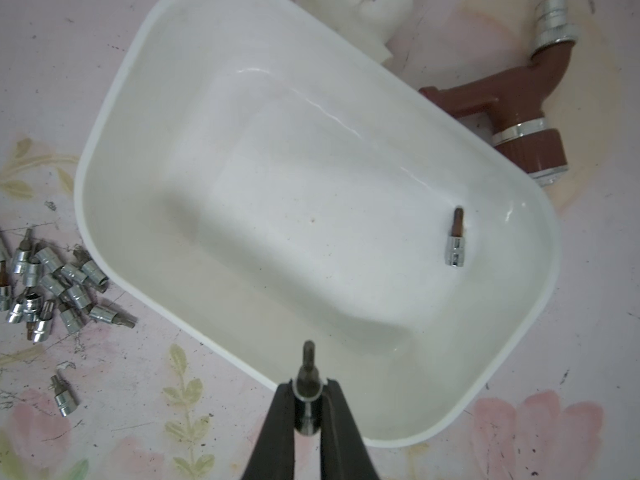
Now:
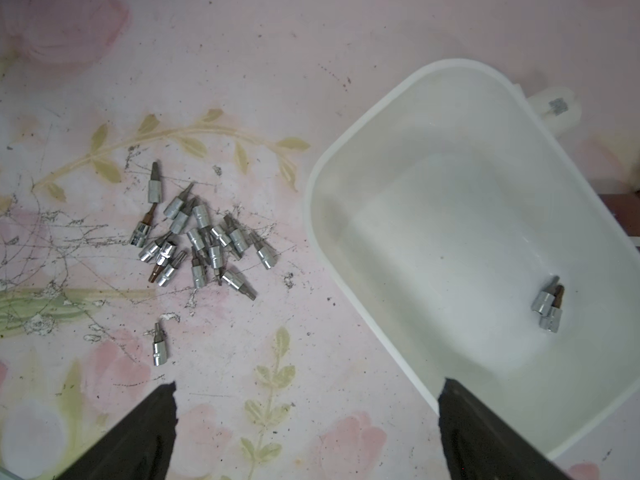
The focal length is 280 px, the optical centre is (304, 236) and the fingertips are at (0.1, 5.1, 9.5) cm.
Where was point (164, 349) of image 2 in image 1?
[70, 397]
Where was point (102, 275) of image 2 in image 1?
out of view
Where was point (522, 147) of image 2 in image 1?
[329, 63]
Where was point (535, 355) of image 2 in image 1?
[448, 296]
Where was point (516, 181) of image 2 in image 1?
[356, 104]
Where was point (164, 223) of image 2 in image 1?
[22, 277]
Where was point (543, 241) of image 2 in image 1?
[422, 164]
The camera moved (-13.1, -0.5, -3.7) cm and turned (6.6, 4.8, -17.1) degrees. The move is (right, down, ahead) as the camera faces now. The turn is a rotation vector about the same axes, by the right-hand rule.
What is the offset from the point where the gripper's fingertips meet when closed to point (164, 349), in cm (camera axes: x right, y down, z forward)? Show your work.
Same point in image 1: (70, 397)
Lens distortion: small
Corrected for the turn = (70, 397) rotated by (-6.6, -4.8, 17.1) degrees = (-40, 365)
Parallax in x = -40 − 164 = -204 px
Pixels from centre = -40 − 304 = -344 px
Depth = (focal length × move right − pixels from centre × move ahead) ÷ parallax = (280 × (-13.1) − (-344) × (-3.7)) ÷ (-204) = (-3668 − 1272.8) ÷ (-204) = -4940.8 ÷ (-204) = 24.2 cm
Right of the camera ≈ -12.2 cm
Down from the camera ≈ 9.1 cm
Offset = (right, down, depth) − fingertips = (-12.2, 9.1, 24.2) − (0.1, 5.1, 9.5) = (-12.3, 4.0, 14.7) cm
Would the fingertips close on that exact spot? no
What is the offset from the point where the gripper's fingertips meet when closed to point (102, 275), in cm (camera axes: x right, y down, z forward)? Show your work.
Same point in image 1: out of view, so can't triangulate
Depth ≈ 24.9 cm
Right of the camera ≈ -18.0 cm
Down from the camera ≈ 3.3 cm
Offset = (right, down, depth) − fingertips = (-18.0, 3.3, 24.9) − (0.1, 5.1, 9.5) = (-18.1, -1.8, 15.4) cm
Would the fingertips close on that exact spot? no
